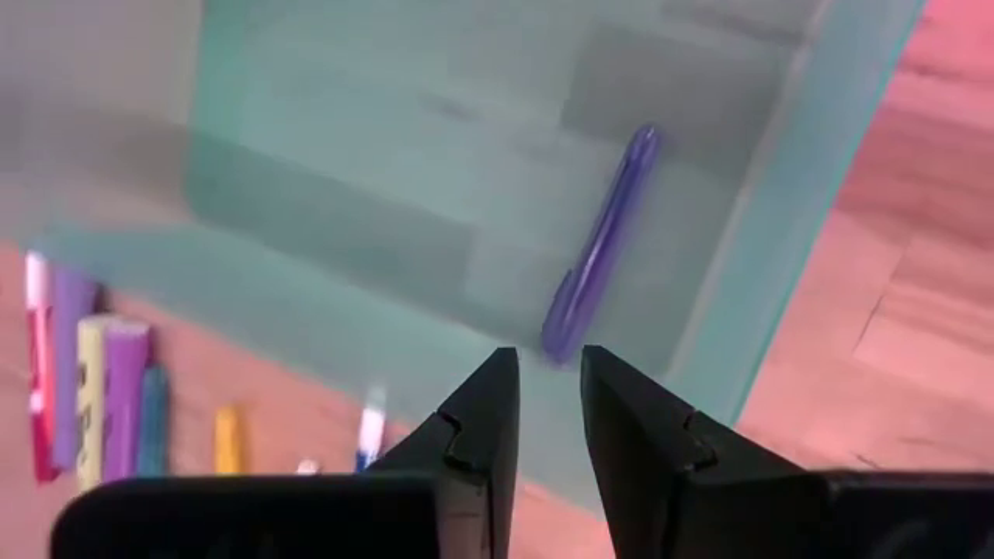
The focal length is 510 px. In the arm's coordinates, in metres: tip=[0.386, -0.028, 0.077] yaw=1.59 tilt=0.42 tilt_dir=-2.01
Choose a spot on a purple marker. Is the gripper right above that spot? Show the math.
Purple marker: pixel (587, 277)
Where the gripper would land: (618, 294)
Error right in the image ≈ -0.010 m
Error up in the image ≈ 0.006 m
Image right, in the arm's axes = (cos(yaw), sin(yaw)) = (cos(1.59), sin(1.59)) = (-0.019, 1.000)
Image up, in the arm's axes = (-sin(yaw), cos(yaw)) = (-1.000, -0.019)
Move = error right × image right + error up × image up = -0.010 × (-0.019, 1.000) + 0.006 × (-1.000, -0.019) = (-0.006, -0.010) m
Target = tip + move = (0.386, -0.028) + (-0.006, -0.010) = (0.380, -0.038) m
Distance to move = √((-0.006)² + (-0.010)²) = 0.012 m
Lined up (within 0.02 m)? 0.012 < 0.02, so yes
